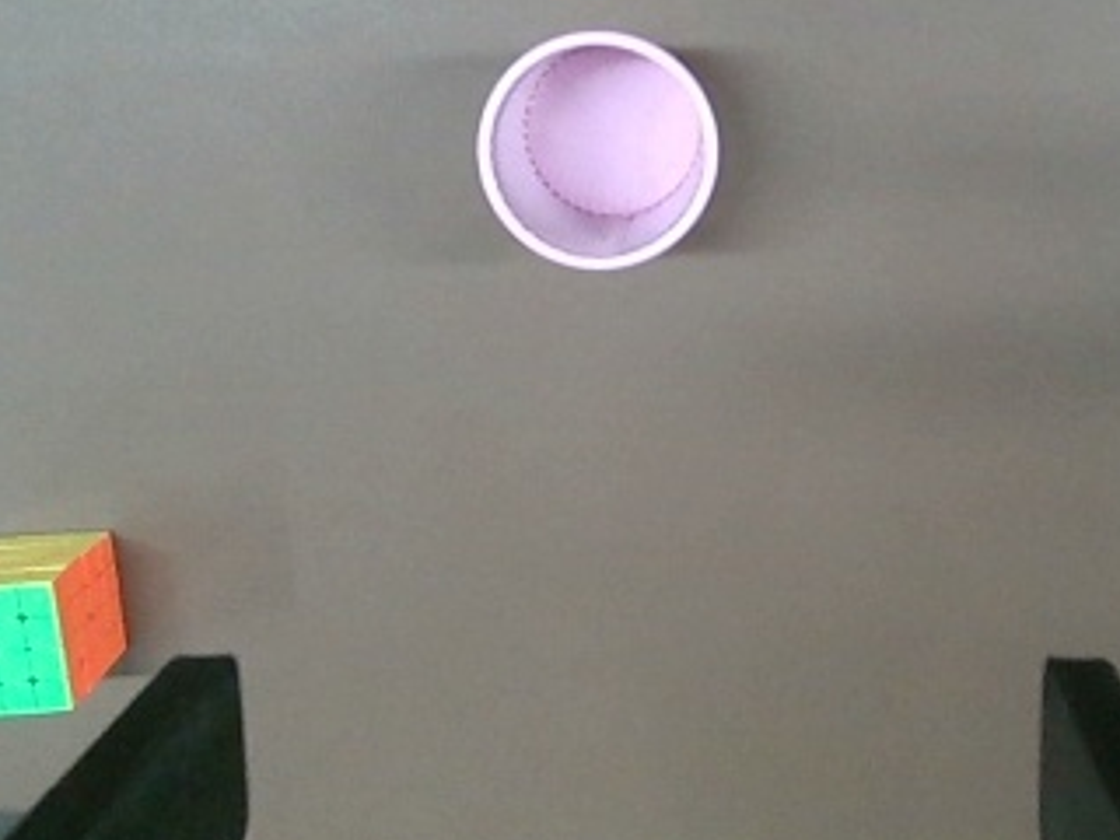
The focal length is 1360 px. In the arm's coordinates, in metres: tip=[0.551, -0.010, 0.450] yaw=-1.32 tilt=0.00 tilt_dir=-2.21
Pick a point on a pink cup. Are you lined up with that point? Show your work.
Pink cup: pixel (596, 138)
Going straight down, the gripper lands at: (704, 278)
Error right in the image ≈ -0.044 m
Error up in the image ≈ 0.065 m
Image right, in the arm's axes = (cos(yaw), sin(yaw)) = (cos(-1.32), sin(-1.32)) = (0.248, -0.969)
Image up, in the arm's axes = (-sin(yaw), cos(yaw)) = (0.969, 0.248)
Move = error right × image right + error up × image up = -0.044 × (0.248, -0.969) + 0.065 × (0.969, 0.248) = (0.052, 0.059) m
New position = tip + move = (0.551, -0.010) + (0.052, 0.059) = (0.603, 0.049) m
Length of the move = √(0.052² + 0.059²) = 0.079 m
Lined up (within 0.02 m)? 0.079 ≥ 0.02, so no
